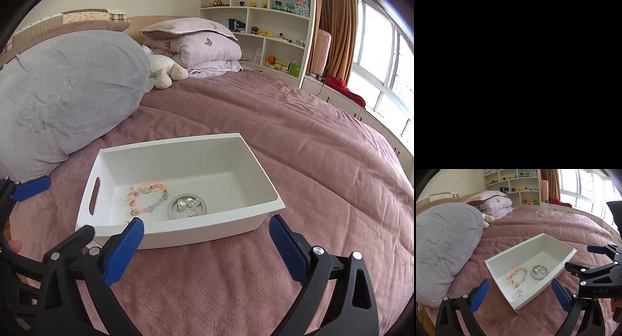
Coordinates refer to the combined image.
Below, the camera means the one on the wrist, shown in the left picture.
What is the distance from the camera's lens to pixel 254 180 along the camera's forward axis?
27.0 cm

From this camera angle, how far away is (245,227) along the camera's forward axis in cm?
23.6

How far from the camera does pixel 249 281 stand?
0.644 feet

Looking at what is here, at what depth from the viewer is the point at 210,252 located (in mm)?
236

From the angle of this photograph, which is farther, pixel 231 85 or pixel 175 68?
pixel 231 85

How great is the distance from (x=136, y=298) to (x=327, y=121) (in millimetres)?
942

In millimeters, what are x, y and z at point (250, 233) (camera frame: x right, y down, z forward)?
(78, 110, 262)

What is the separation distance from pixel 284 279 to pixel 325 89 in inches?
67.52

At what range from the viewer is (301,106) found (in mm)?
674

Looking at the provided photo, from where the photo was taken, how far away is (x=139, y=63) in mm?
372

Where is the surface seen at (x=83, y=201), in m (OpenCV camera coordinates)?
(-0.184, 0.044, 0.181)

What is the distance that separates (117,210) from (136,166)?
101 millimetres

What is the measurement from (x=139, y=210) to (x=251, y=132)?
0.358m

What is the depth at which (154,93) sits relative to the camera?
0.644m

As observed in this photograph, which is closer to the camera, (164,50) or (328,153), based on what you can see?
(328,153)

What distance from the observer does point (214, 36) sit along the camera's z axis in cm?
74.6

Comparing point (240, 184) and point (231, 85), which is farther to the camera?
point (231, 85)
